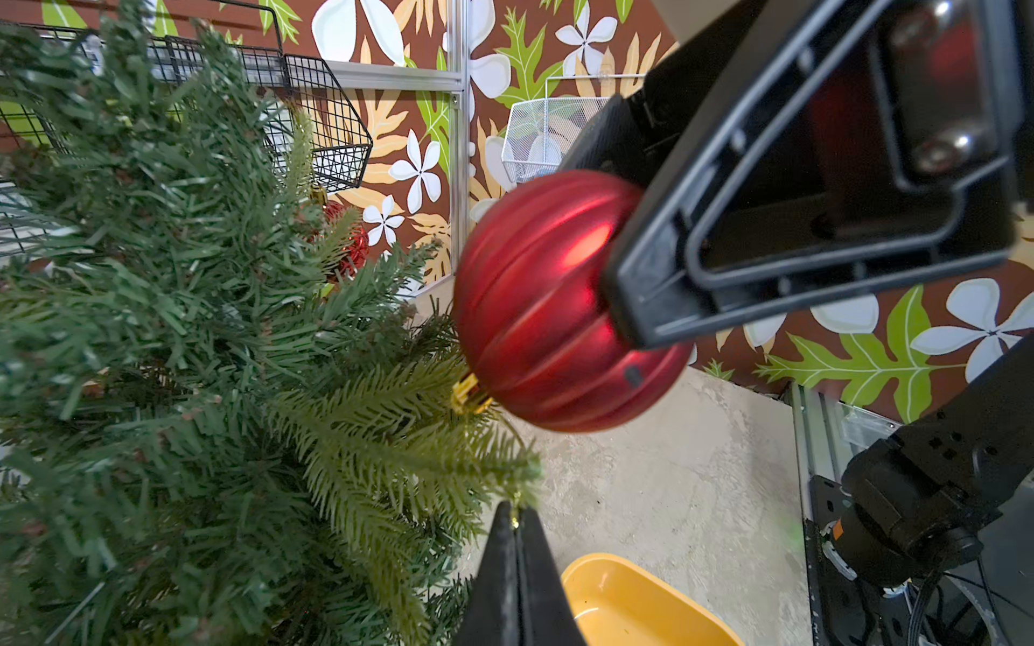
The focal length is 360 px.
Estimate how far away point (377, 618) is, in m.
0.159
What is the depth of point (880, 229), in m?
0.074
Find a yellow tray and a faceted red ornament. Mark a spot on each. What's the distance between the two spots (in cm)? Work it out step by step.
Yellow tray: pixel (630, 611), depth: about 32.6 cm
Faceted red ornament: pixel (551, 359), depth: about 6.7 cm
Difference across the image: about 25.8 cm
Depth difference = 32.6 - 6.7 = 25.9 cm
Distance = sqrt(difference across the image^2 + depth difference^2) = sqrt(25.8^2 + 25.9^2) = 36.6 cm
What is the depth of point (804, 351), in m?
0.611
